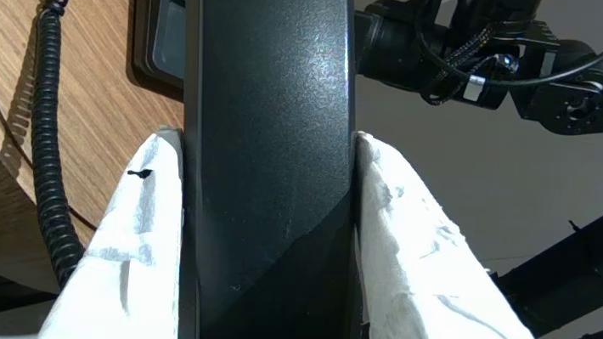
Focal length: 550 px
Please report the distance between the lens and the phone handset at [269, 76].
That's 4.0 inches.
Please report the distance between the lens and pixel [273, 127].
That's 4.0 inches.
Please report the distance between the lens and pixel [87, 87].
That's 15.7 inches.
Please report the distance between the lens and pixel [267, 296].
That's 3.9 inches.
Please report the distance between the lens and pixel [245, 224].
That's 3.9 inches.
